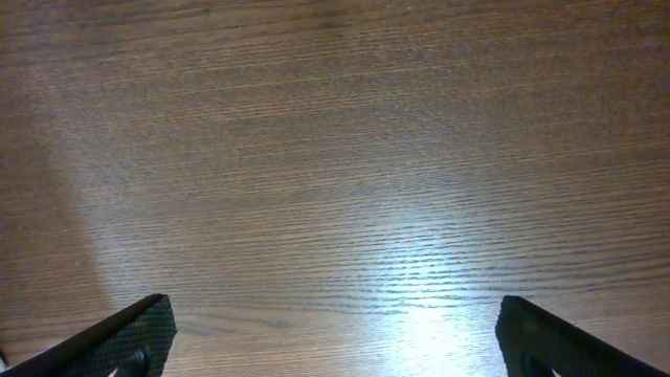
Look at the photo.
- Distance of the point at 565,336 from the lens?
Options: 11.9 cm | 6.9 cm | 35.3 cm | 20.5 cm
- 6.9 cm
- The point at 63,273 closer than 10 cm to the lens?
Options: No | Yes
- No
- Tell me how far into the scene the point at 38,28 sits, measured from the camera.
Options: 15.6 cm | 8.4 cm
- 15.6 cm
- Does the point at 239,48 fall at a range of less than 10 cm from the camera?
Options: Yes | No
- No
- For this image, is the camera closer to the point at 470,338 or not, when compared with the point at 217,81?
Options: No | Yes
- No
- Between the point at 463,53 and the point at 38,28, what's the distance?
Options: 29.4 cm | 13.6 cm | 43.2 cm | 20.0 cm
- 20.0 cm
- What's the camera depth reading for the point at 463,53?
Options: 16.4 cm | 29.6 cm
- 16.4 cm
